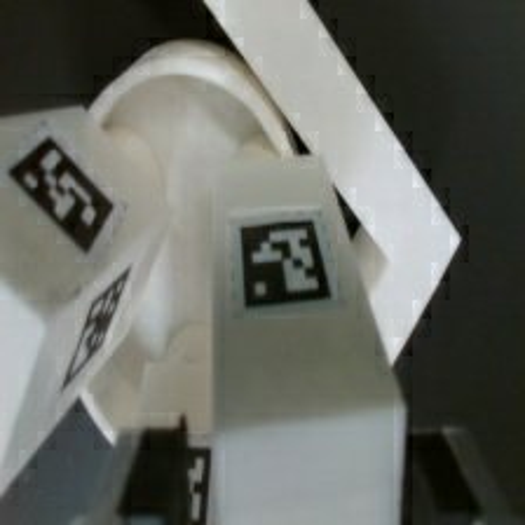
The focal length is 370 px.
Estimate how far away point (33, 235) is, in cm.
8.1
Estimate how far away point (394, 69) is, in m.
0.156
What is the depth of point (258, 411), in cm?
6.5
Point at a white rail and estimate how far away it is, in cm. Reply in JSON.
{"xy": [352, 141], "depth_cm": 13.1}
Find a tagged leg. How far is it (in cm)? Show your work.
Pixel: (287, 305)
Edge pixels: (214, 341), (376, 341)
Span in the image = 376 - 214 = 162 px
True span ≈ 3.3 cm
Distance from the camera = focal length · true span / span in the image = 370 · 3.3 / 162 = 7.5 cm
